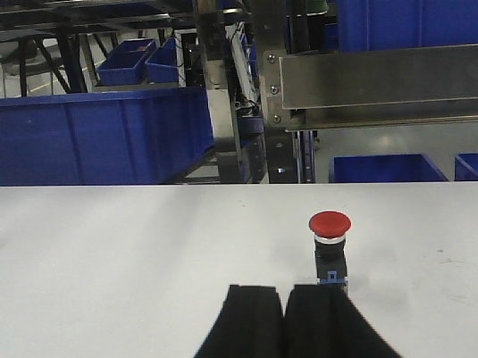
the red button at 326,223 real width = 0.037 m
